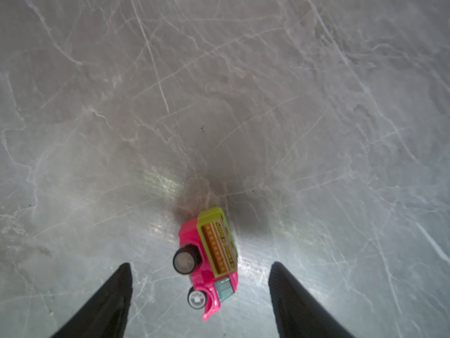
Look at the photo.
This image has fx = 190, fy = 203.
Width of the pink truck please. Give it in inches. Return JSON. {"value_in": 1.2}
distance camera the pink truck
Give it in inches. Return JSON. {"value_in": 4.1}
